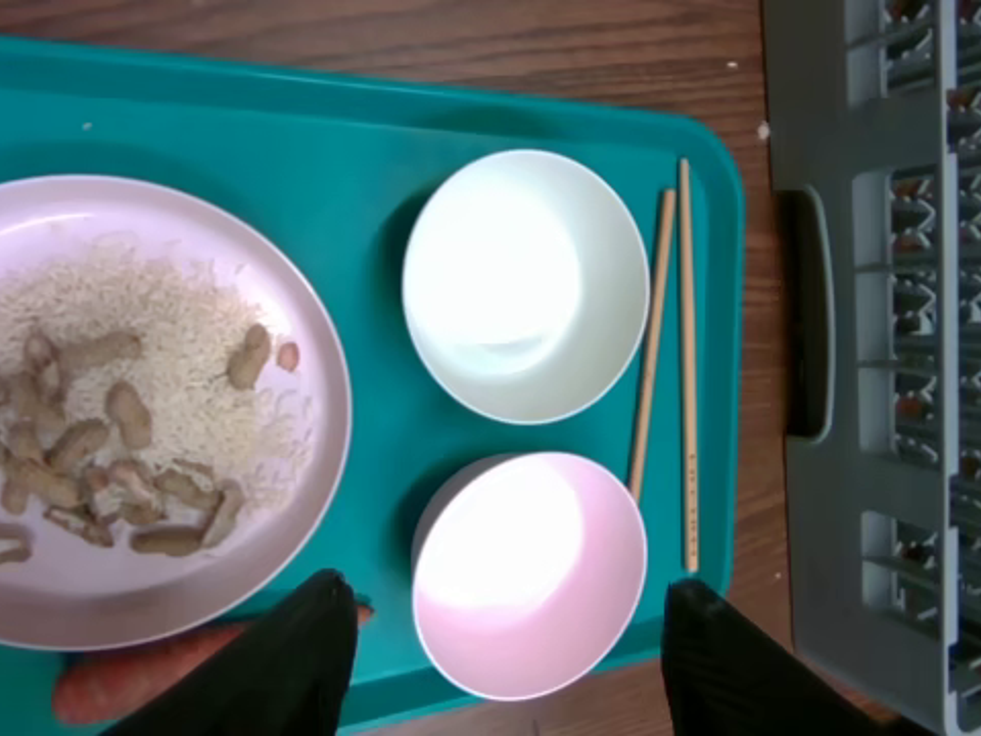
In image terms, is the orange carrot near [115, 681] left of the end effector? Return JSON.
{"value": true}

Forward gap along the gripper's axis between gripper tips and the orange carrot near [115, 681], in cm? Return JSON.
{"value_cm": 11.0}

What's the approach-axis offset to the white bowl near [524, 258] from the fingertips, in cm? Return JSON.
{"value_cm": 25.5}

